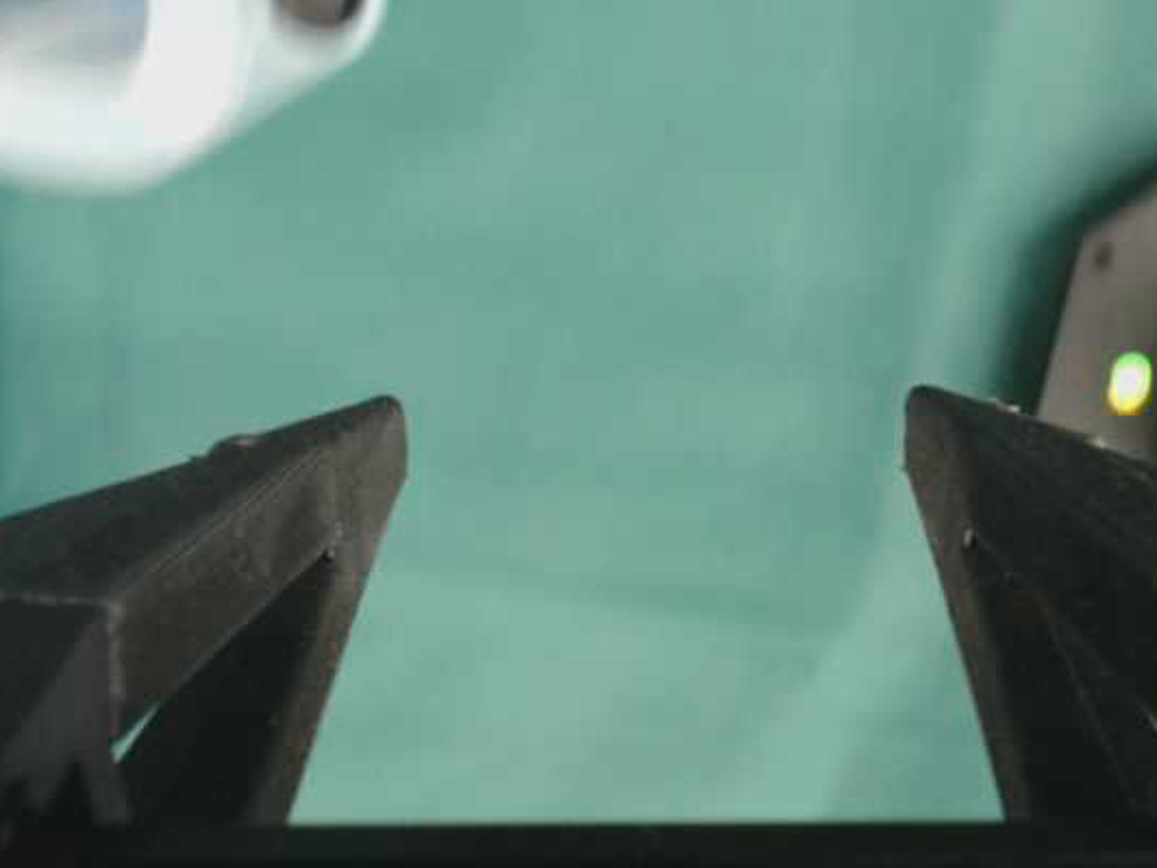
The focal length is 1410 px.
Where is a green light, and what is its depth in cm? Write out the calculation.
Pixel: (1129, 383)
Opposite edges: (1128, 351), (1128, 414)
Size in the image = 414 - 351 = 63 px
Physical size ≈ 1.8 cm
Depth = focal length · physical size / size in the image = 1410 · 1.8 / 63 = 40.3 cm
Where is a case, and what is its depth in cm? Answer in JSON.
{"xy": [166, 64], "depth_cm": 23.7}
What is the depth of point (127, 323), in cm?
41.4
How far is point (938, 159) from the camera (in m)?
0.402
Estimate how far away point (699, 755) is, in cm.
45.6
